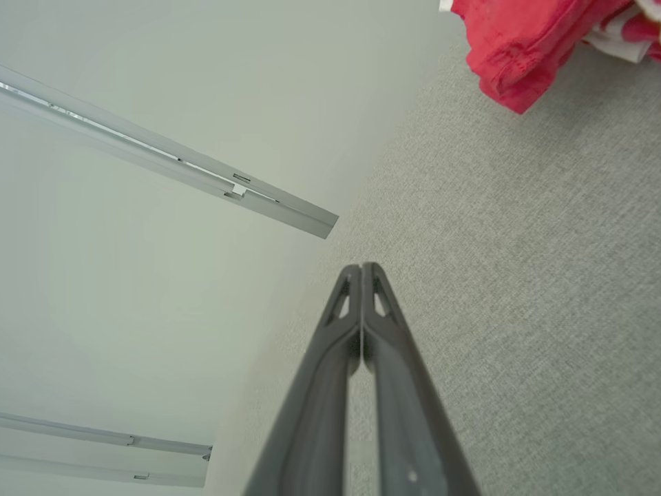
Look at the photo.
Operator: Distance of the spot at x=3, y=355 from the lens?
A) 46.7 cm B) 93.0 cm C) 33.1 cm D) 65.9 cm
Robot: B) 93.0 cm
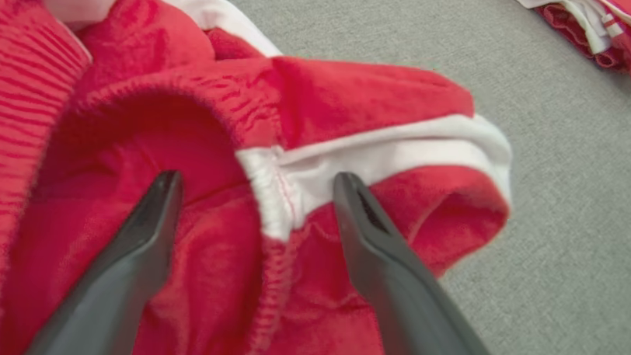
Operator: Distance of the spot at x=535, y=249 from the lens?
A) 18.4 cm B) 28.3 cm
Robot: A) 18.4 cm
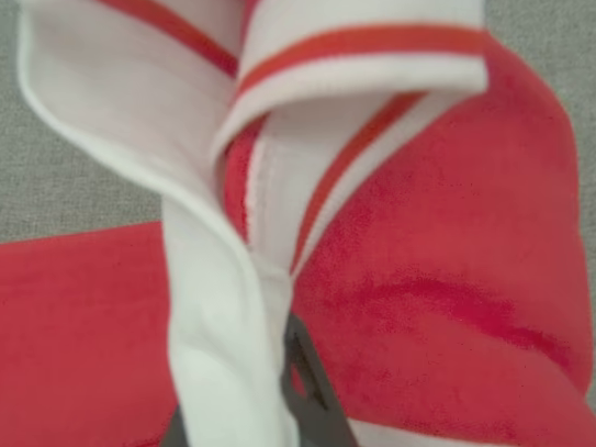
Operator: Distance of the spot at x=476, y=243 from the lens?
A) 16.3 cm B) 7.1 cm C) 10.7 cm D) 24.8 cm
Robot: A) 16.3 cm
